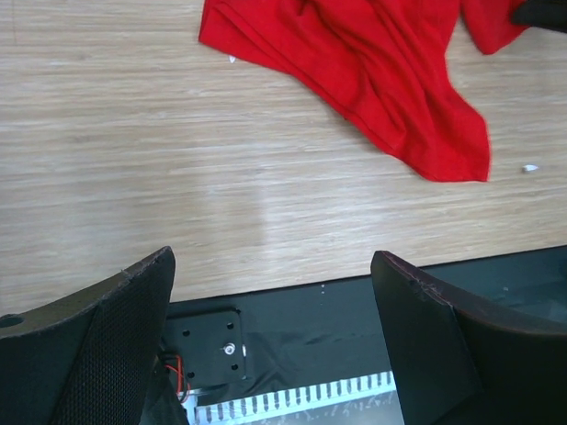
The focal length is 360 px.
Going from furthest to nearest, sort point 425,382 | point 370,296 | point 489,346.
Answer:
point 370,296 > point 425,382 > point 489,346

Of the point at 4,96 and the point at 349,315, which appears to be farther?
the point at 349,315

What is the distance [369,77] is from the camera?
32.5 cm

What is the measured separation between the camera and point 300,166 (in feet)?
1.138

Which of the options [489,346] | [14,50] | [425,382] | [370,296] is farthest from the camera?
[370,296]

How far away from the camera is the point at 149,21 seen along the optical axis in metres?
0.312

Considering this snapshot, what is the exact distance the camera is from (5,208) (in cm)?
29.7

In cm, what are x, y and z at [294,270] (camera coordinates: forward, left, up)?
(35.2, -1.1, -5.7)

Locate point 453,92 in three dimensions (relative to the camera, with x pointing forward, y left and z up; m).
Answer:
(0.358, -0.169, 0.120)

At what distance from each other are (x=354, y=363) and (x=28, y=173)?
13.73 inches

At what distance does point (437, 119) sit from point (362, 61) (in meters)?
0.097

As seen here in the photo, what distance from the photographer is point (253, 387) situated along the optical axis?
1.135 feet

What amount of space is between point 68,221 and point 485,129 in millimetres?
396

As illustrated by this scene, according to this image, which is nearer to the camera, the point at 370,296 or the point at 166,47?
the point at 166,47

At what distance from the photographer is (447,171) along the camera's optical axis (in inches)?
14.74

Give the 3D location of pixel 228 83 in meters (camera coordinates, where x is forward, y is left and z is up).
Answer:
(0.328, 0.050, 0.118)

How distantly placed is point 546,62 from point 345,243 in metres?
0.304

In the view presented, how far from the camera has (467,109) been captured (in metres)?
0.348

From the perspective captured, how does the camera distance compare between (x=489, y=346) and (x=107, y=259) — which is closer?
(x=489, y=346)

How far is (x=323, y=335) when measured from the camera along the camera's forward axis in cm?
36.0

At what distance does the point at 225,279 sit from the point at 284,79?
19.6cm

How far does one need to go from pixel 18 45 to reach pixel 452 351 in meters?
0.371

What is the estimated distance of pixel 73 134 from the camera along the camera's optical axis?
30.5 centimetres
